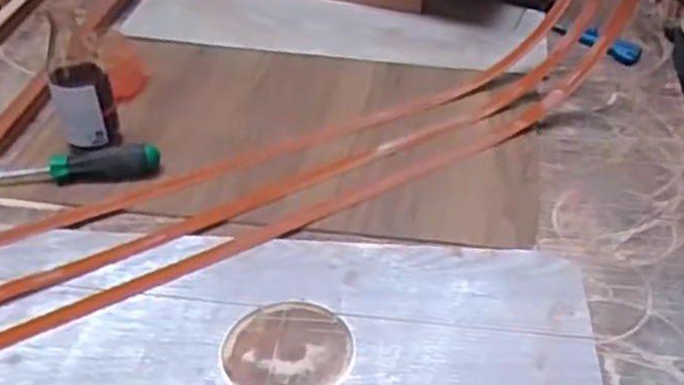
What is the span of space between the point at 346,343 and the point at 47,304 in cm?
28.4

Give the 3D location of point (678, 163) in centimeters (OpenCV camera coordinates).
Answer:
(41.6, -3.5, 94.6)

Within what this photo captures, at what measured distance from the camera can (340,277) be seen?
2.624 ft

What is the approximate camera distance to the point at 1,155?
96.6cm

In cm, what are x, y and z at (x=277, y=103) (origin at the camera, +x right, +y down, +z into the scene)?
(-7.8, -11.1, 104.4)

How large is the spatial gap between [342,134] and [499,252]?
279 mm

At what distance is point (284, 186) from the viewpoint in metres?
0.917

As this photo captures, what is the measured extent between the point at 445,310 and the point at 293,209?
21.6 cm

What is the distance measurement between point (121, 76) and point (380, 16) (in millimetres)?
377

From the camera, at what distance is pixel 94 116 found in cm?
93.0

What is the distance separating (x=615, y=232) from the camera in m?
0.852

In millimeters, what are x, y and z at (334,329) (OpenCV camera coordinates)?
(-5, 130, 753)

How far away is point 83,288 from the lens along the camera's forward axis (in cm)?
79.5

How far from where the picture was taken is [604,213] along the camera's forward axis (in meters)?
0.873

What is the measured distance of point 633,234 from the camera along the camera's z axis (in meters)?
0.849

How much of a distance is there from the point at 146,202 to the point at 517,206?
0.405 meters

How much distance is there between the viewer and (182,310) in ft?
2.512

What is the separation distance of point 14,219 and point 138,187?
4.98 inches
